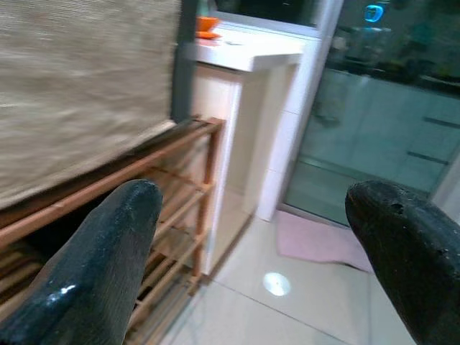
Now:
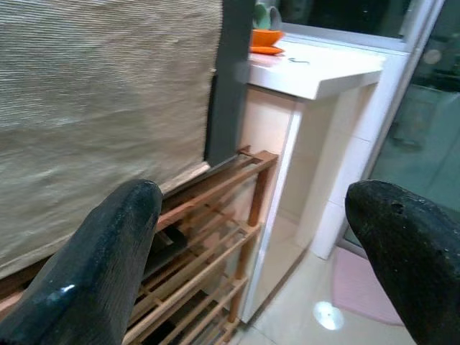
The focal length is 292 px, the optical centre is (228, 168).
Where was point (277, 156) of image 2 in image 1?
[225, 121]
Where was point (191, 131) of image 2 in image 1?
[161, 92]
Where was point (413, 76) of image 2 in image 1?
[327, 59]
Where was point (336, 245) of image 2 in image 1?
[277, 209]
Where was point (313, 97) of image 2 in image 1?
[250, 69]
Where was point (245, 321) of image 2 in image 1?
[207, 274]
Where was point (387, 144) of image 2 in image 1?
[312, 120]
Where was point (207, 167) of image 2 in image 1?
[173, 124]
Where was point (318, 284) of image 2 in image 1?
[265, 240]
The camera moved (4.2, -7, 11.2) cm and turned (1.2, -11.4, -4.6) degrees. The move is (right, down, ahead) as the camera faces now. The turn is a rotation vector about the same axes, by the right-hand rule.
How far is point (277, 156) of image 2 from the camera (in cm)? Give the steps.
Same point in image 1: (225, 121)
Lens distortion: small
Corrected for the turn = (225, 121) rotated by (-1.2, 11.4, 4.6) degrees = (287, 129)
Shift in y = 129 - 156 = -27 px
Pixels from centre = 129 - 168 = -39 px
Depth = (focal length · move down - pixels from centre · move ahead) / shift = (292 · (-7) - (-39) · 11.2) / (-27) = (-2044 - (-436.8)) / (-27) = -1607.2 / (-27) = 59.5 cm
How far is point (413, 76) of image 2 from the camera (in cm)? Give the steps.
Same point in image 1: (327, 59)
Lens distortion: small
Corrected for the turn = (327, 59) rotated by (-1.2, 11.4, 4.6) degrees = (406, 67)
Shift in y = 67 - 76 = -9 px, too small to triangulate
Depth ≈ 94.9 cm
